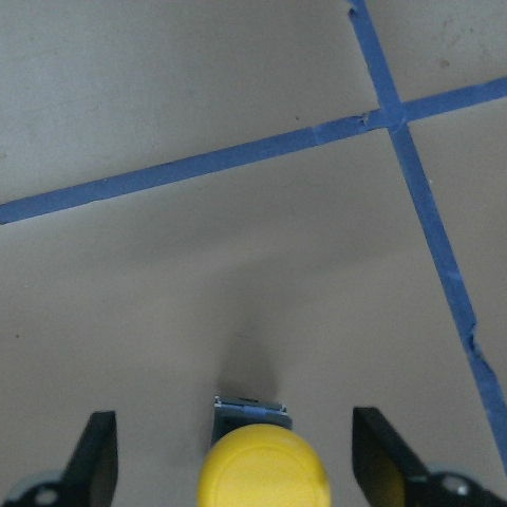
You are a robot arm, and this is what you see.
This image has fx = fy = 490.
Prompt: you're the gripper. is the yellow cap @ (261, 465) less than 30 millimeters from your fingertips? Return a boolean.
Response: True

